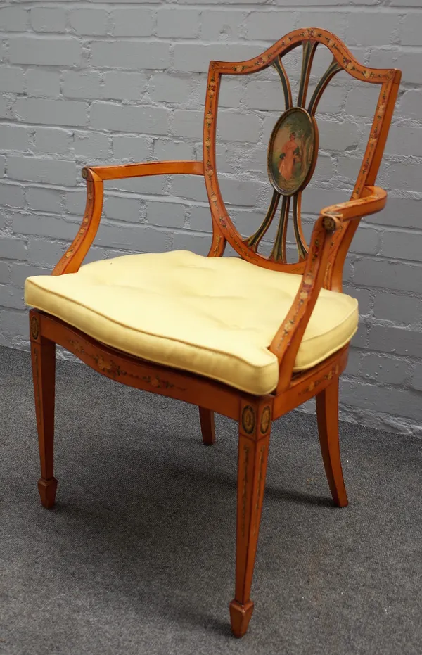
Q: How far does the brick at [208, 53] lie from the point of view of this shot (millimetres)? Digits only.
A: 2655
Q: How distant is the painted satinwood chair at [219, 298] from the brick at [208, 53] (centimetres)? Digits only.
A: 84.6
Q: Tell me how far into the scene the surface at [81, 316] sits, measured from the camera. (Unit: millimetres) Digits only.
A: 2006
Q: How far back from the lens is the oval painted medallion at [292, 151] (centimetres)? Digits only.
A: 229.9
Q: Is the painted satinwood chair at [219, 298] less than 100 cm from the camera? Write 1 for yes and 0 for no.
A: 0
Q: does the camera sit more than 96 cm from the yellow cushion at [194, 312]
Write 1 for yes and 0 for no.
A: 1
